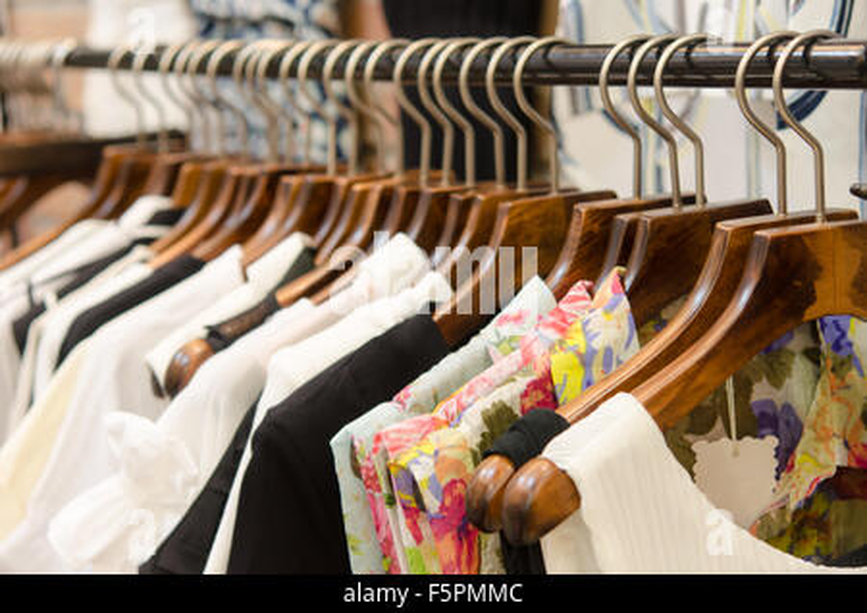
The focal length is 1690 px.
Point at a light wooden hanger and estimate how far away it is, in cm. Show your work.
Pixel: (683, 322)
Opposite edges: (494, 531), (794, 33)
Span in the image = √((794 − 494)² + (531 − 33)²) = 581 px
True span ≈ 33.2 cm
Depth = focal length × true span ÷ span in the image = 1690 × 33.2 ÷ 581 = 96.6 cm
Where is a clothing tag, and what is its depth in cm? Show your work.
Pixel: (738, 475)
Opposite edges: (713, 442), (761, 511)
Span in the image = √((761 − 713)² + (511 − 442)²) = 84 px
True span ≈ 5.4 cm
Depth = focal length × true span ÷ span in the image = 1690 × 5.4 ÷ 84 = 108.6 cm
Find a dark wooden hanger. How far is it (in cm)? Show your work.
Pixel: (575, 270)
Opposite edges: (482, 529), (663, 62)
Span in the image = √((663 − 482)² + (529 − 62)²) = 501 px
True span ≈ 31.0 cm
Depth = focal length × true span ÷ span in the image = 1690 × 31.0 ÷ 501 = 104.6 cm
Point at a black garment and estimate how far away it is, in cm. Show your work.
Pixel: (307, 461)
Opposite edges: (245, 573), (419, 315)
Span in the image = √((419 − 245)² + (573 − 315)²) = 311 px
True span ≈ 19.1 cm
Depth = focal length × true span ÷ span in the image = 1690 × 19.1 ÷ 311 = 103.8 cm
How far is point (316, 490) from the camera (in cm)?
104.0
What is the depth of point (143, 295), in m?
1.345
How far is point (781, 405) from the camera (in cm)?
110.6
